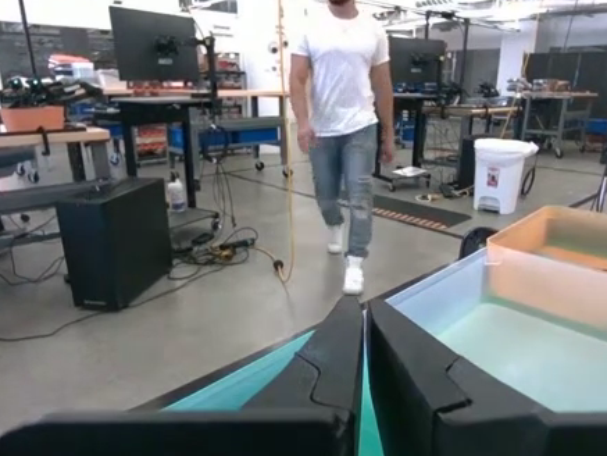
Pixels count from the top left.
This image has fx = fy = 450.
Input: Give me the depth of pixel (271, 135). I need it in cm.
Output: 494 centimetres.
Input: How far is pixel (150, 330) from where the picture was taken? I need it in cm.
Output: 211 centimetres.
Input: which of pixel (528, 32) and pixel (6, 160) does the camera see from farther away
Output: Pixel (528, 32).
Input: Tell which is farther away: pixel (432, 294) or pixel (47, 175).
Output: Pixel (47, 175).
Input: What's the camera depth reading for pixel (165, 59)? I need it in cm.
Output: 300 centimetres.
